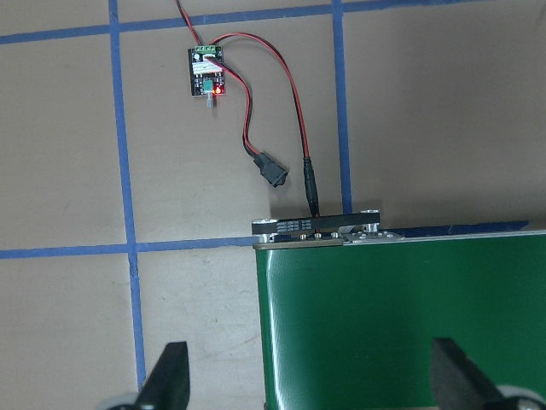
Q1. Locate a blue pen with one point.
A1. not in this picture

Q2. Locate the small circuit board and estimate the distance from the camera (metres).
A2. (204, 70), 0.413 m

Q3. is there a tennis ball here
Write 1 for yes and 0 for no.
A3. 0

